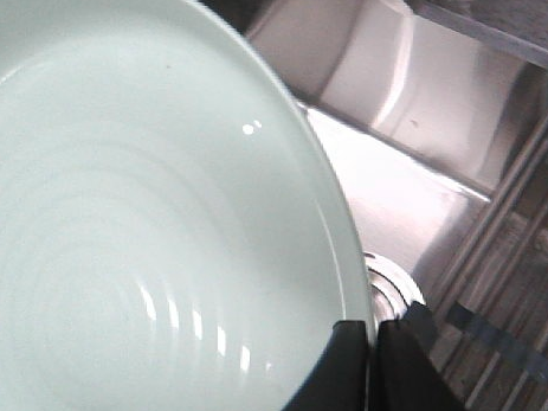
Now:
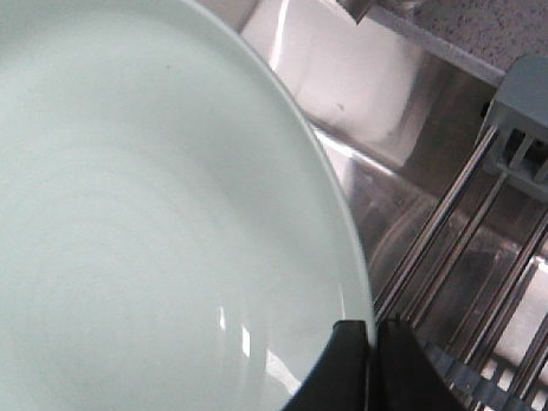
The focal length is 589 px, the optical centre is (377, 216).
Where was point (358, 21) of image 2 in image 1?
[414, 10]
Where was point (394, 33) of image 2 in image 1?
[447, 31]
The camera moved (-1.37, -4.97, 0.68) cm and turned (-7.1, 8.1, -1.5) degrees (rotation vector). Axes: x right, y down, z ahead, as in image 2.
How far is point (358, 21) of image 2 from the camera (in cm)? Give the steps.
Same point in image 1: (414, 10)
Lens distortion: small
Without the rotation = (414, 10) rotated by (7.1, -8.1, 1.5) degrees = (337, -76)
Shift in y = -76 - 21 = -97 px
Pixels from centre = -76 - 216 = -292 px
Depth = (focal length * move down - pixels from centre * move ahead) / shift = (589 * (-4.97) - (-292) * 0.68) / (-97) = (-2927.33 - (-198.56)) / (-97) = -2728.77 / (-97) = 28.1 cm
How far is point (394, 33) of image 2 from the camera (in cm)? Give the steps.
Same point in image 1: (447, 31)
Lens distortion: small
Without the rotation = (447, 31) rotated by (7.1, -8.1, 1.5) degrees = (371, -50)
Shift in y = -50 - 33 = -83 px
Pixels from centre = -50 - 216 = -266 px
Depth = (focal length * move down - pixels from centre * move ahead) / shift = (589 * (-4.97) - (-266) * 0.68) / (-83) = (-2927.33 - (-180.88)) / (-83) = -2746.45 / (-83) = 33.1 cm
